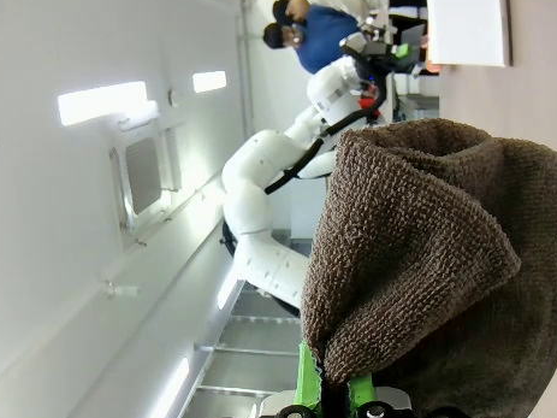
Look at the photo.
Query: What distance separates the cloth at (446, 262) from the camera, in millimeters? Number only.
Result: 105
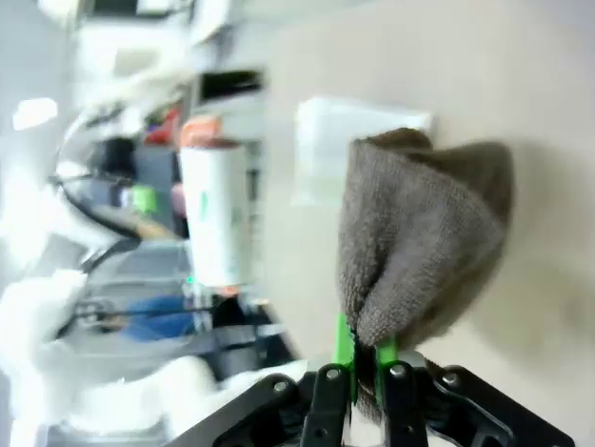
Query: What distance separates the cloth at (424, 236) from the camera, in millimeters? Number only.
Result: 118
